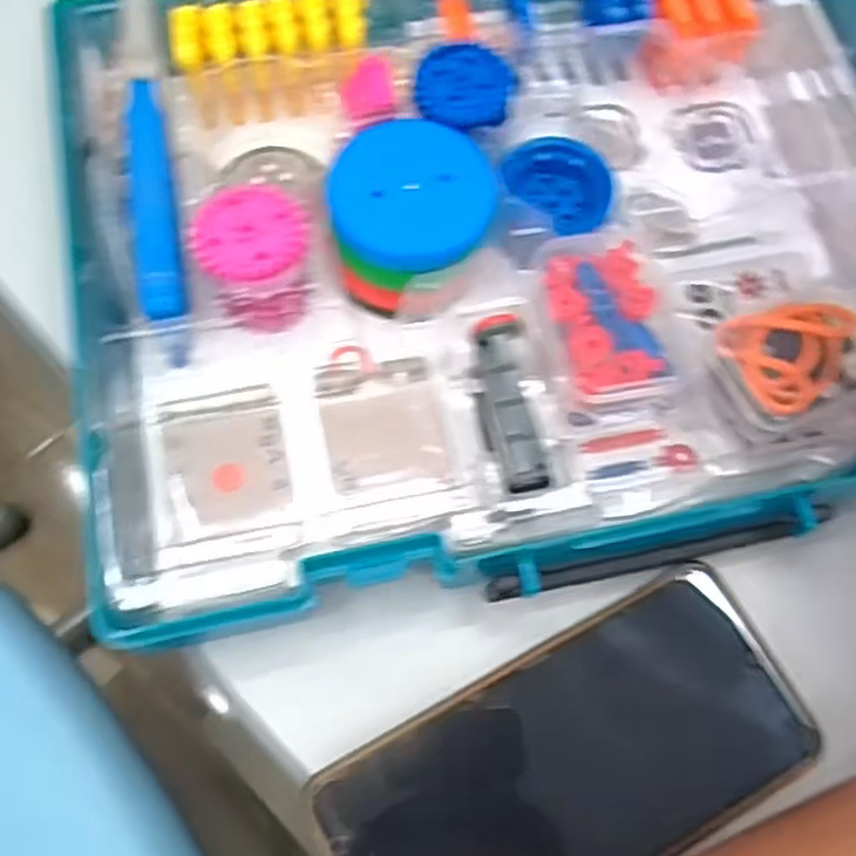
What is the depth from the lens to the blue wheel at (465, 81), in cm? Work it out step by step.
Edges: (412, 86), (517, 86)
Physical size across the view ≈ 4.1 cm
Size in pixels = 517 − 412 = 105 px
Focal length ≈ 850 px
Distance = focal length × physical size ÷ size in pixels = 850 × 4.1 ÷ 105 = 33.2 cm
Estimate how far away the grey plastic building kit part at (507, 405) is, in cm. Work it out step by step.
Edges: (490, 317), (525, 493)
Physical size across the view ≈ 6.2 cm
Size in pixels = √((525 − 490)² + (493 − 317)²) = 179 px
Distance = focal length × physical size ÷ size in pixels = 850 × 6.2 ÷ 179 = 29.4 cm
